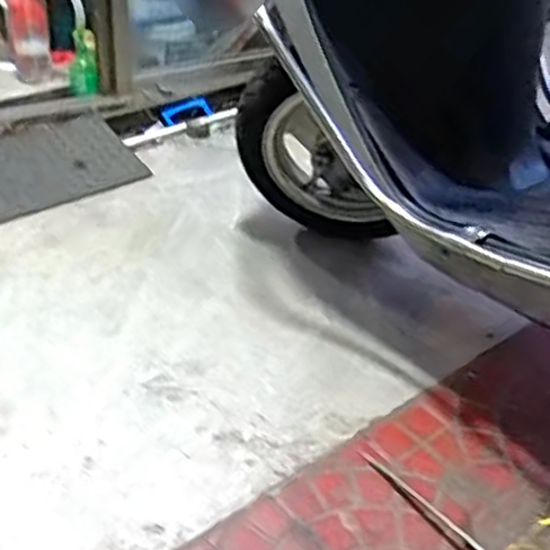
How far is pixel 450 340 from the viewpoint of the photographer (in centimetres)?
129.4

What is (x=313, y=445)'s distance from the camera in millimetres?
1047

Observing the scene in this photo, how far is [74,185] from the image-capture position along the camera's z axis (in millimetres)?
1696

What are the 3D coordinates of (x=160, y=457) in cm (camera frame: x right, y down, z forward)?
(-16.7, 26.5, 100.7)

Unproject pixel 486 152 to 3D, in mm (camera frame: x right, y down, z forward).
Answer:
(317, -181, 1159)

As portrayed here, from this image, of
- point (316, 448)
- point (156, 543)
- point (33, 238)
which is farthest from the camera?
point (33, 238)

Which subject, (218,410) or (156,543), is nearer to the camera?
(156,543)

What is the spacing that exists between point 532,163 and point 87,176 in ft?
3.334

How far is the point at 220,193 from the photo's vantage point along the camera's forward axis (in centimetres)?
171.4

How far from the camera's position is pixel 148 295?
1.346 meters

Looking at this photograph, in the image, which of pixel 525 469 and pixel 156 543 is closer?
pixel 156 543

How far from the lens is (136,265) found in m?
1.421

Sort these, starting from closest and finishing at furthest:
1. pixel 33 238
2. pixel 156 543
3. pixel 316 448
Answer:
pixel 156 543, pixel 316 448, pixel 33 238

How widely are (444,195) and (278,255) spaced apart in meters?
0.471

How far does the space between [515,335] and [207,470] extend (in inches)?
24.59

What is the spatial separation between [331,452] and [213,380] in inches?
9.11

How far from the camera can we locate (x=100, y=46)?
2.047 metres

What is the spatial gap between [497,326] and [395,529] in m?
0.492

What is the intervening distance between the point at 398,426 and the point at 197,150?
3.543 feet

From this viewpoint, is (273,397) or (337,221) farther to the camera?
(337,221)

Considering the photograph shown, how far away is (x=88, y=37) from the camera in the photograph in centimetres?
207.2

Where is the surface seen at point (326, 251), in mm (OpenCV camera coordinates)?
(104, -44, 1552)

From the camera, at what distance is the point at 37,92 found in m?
2.066
